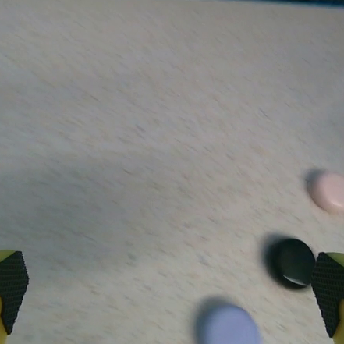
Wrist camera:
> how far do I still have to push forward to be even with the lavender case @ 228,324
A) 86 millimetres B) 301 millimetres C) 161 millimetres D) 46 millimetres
A
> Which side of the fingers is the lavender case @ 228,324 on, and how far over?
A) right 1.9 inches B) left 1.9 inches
A
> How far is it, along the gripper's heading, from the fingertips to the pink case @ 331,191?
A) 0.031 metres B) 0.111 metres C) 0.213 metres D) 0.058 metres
C
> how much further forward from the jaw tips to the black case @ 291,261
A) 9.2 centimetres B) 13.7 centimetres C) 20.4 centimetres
B
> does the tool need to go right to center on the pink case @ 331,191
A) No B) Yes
B
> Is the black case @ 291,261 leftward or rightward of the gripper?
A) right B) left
A
